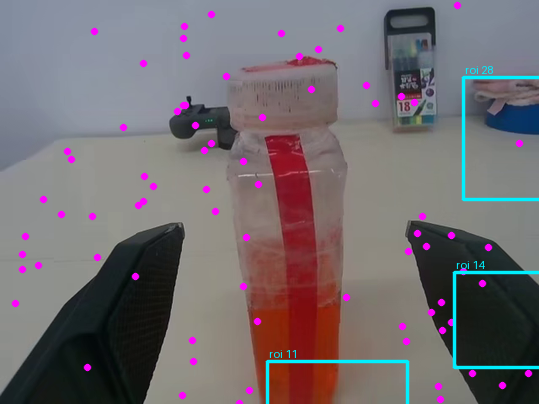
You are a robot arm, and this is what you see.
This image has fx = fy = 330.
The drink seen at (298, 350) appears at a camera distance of 14 cm.
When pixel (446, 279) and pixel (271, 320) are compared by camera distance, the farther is pixel (271, 320).
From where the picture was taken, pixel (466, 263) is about 7 cm away.
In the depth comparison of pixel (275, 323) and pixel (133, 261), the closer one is pixel (133, 261).
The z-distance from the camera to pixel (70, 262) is 29 cm.
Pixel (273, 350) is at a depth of 14 cm.
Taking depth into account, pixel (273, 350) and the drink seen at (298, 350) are 1 cm apart.
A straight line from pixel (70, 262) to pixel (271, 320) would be 23 cm long.
